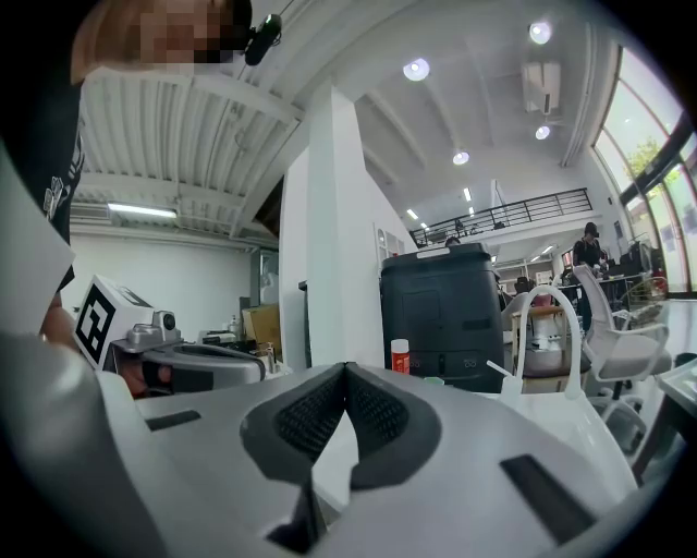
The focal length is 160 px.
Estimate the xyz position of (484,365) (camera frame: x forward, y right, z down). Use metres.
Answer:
(0.500, 0.538, 0.331)

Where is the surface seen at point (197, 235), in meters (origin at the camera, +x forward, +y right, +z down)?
(2.690, -3.173, -0.972)

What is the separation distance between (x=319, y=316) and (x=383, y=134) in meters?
5.34

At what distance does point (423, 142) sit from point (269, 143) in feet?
16.31

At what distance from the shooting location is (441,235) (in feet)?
18.43

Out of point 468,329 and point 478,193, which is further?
point 478,193

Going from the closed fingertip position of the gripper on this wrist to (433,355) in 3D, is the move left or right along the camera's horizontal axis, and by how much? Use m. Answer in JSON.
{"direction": "right", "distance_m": 0.363}

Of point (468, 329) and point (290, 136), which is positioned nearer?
point (468, 329)

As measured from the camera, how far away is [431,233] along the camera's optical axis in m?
5.87

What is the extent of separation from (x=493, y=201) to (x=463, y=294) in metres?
6.45

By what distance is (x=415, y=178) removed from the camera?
17.794 ft

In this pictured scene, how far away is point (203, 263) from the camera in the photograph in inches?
110.55

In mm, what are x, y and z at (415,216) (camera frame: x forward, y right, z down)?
(6199, 2756, -2686)

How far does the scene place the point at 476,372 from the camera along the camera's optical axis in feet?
1.67

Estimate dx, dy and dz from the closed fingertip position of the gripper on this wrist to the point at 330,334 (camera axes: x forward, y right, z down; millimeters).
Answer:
(464, -56, 133)

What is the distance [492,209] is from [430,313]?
250.38 inches

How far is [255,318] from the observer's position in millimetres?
1351

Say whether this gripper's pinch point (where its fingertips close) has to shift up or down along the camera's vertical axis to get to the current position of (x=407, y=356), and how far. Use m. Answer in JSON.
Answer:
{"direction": "down", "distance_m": 0.194}

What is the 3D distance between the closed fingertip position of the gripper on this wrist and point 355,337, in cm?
47.7

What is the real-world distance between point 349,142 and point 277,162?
1.23m

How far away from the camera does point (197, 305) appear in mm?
2635

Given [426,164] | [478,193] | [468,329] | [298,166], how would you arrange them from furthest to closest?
[426,164]
[478,193]
[298,166]
[468,329]

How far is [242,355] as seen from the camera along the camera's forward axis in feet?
0.46

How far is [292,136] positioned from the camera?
1.19 metres

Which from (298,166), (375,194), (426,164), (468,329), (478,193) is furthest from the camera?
(426,164)

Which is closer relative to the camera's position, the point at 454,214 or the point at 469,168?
the point at 469,168
